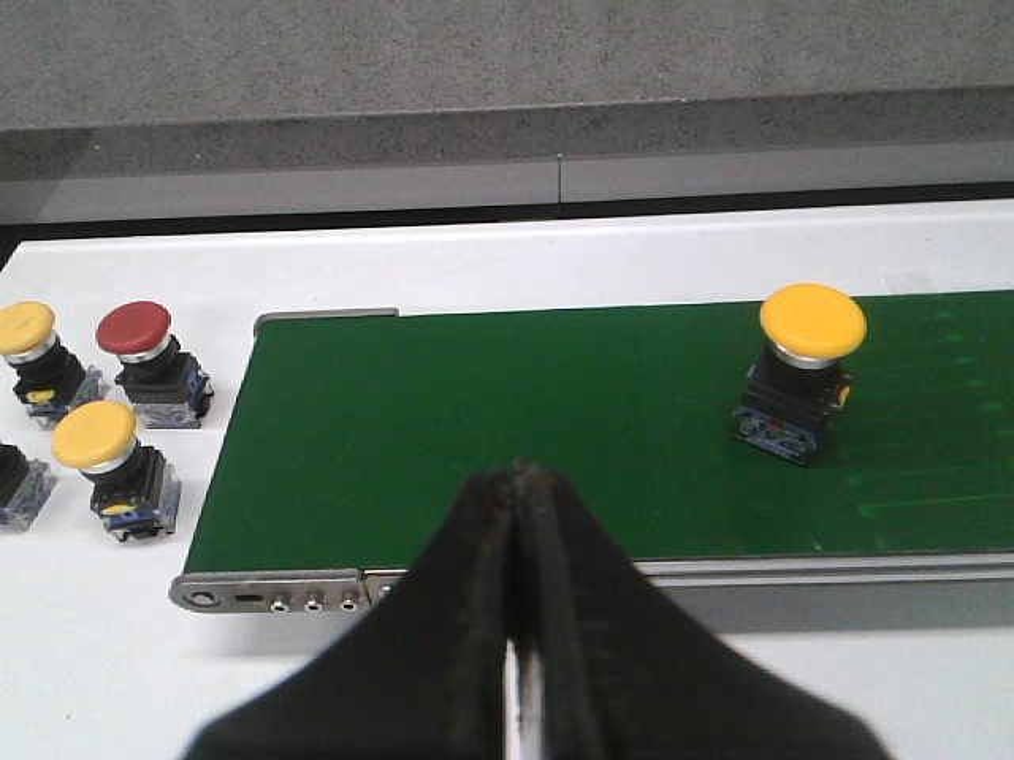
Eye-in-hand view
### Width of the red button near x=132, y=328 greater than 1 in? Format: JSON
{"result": true}

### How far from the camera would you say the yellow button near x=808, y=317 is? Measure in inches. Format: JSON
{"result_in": 12.5}

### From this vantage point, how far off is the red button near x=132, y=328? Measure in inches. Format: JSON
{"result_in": 16.4}

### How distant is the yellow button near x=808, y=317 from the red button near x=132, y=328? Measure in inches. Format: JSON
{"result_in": 13.2}

